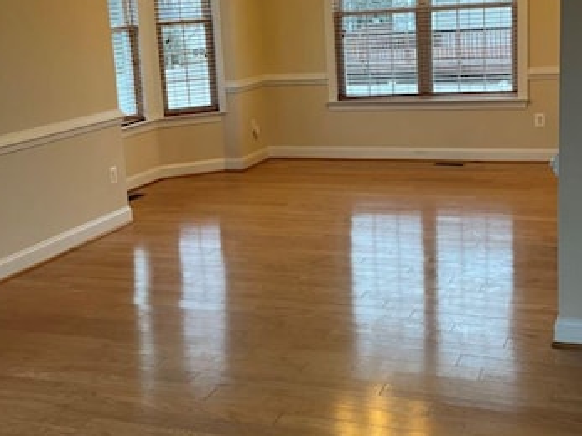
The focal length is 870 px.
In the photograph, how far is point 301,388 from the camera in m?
3.34

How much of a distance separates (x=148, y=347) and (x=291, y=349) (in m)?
0.63

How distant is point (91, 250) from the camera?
544cm

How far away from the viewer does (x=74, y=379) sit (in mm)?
3516

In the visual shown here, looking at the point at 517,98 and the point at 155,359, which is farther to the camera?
the point at 517,98

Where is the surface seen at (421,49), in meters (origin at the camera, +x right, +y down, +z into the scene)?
(1.16, -1.49, 7.66)

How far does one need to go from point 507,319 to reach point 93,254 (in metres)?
2.62

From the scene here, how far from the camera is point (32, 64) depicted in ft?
16.3

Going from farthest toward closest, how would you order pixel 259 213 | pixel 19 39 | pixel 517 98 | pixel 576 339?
pixel 517 98, pixel 259 213, pixel 19 39, pixel 576 339

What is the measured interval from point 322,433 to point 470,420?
1.68 ft

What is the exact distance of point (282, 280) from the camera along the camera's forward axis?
15.3 feet

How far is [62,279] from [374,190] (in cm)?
276

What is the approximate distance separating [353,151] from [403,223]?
2473 millimetres

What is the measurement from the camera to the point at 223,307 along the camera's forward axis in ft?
14.1

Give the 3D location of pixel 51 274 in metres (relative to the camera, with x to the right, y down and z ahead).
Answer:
(-1.38, 0.32, 4.98)

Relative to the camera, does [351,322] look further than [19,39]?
No

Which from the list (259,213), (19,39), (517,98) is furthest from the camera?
(517,98)

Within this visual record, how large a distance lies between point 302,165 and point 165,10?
6.09 ft

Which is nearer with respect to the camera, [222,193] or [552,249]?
[552,249]

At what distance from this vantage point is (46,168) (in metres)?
5.17

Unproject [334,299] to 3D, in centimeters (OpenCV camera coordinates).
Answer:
(22, 40, 433)

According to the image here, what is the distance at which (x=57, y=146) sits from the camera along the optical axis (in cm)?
525

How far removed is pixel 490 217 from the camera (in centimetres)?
578
